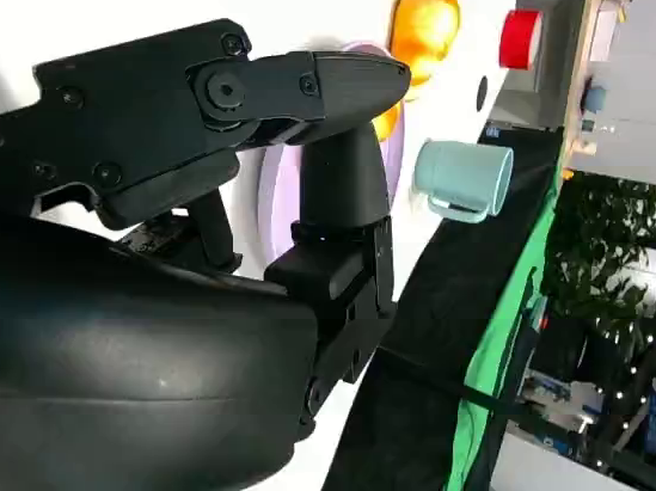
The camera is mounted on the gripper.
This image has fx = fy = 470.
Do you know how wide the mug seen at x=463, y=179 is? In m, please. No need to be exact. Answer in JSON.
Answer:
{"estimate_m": 0.12}
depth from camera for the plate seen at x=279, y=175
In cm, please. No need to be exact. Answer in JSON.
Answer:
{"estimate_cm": 27}
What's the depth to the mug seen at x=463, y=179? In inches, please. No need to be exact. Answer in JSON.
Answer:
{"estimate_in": 20}
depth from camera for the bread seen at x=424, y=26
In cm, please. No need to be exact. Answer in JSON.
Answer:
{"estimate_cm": 40}
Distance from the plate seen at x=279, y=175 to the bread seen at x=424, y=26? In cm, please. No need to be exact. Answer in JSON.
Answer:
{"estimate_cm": 21}
